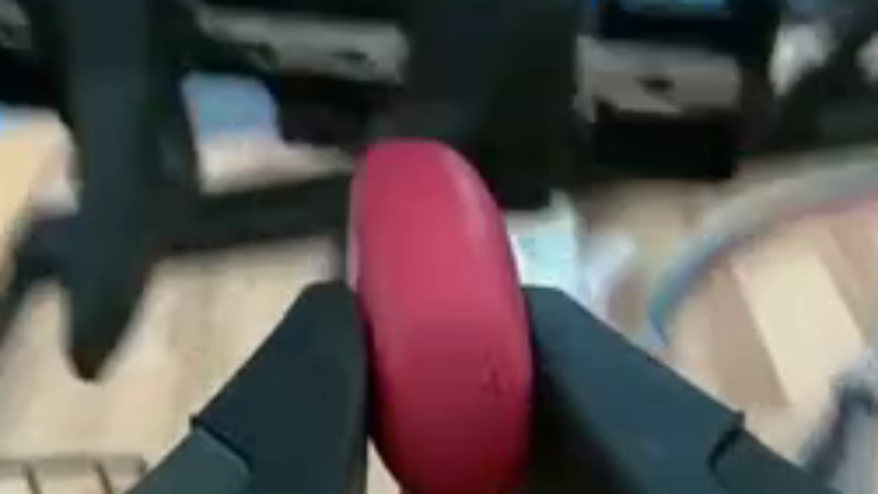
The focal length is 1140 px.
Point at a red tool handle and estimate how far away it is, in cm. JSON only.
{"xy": [439, 320], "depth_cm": 9.0}
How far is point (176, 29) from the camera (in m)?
0.226
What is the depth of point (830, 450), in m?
0.479
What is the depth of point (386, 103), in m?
0.227
